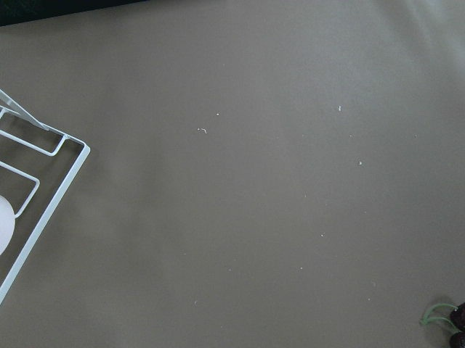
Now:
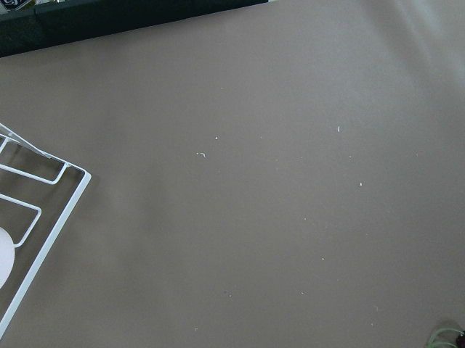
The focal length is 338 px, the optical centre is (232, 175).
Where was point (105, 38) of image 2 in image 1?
[106, 11]
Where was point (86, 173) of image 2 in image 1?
[85, 146]
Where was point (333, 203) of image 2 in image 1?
[332, 181]
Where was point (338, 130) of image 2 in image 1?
[339, 109]
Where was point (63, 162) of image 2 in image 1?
[62, 134]
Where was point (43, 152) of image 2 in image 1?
[41, 123]
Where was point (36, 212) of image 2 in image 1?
[35, 183]
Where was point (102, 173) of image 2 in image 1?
[101, 146]
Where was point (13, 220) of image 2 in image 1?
[13, 189]
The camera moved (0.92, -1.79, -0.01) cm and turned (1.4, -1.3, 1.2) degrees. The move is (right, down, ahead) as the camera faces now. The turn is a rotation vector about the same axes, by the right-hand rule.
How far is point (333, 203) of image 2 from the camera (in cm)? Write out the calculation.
In image 1: (332, 181)
Lens distortion: small
Corrected for the turn = (332, 181) rotated by (-1.4, 1.3, -1.2) degrees = (341, 187)
Shift in y = 187 - 203 = -16 px
Pixels from centre = 187 - 175 = 12 px
Depth = (focal length * move down - pixels from centre * move ahead) / shift = (338 * (-1.79) - 12 * (-0.01)) / (-16) = (-605.02 - (-0.12)) / (-16) = -604.9 / (-16) = 37.8 cm
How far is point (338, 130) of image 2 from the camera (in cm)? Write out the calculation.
In image 1: (339, 109)
Lens distortion: small
Corrected for the turn = (339, 109) rotated by (-1.4, 1.3, -1.2) degrees = (346, 115)
Shift in y = 115 - 130 = -15 px
Pixels from centre = 115 - 175 = -60 px
Depth = (focal length * move down - pixels from centre * move ahead) / shift = (338 * (-1.79) - (-60) * (-0.01)) / (-15) = (-605.02 - 0.6) / (-15) = -605.62 / (-15) = 40.4 cm
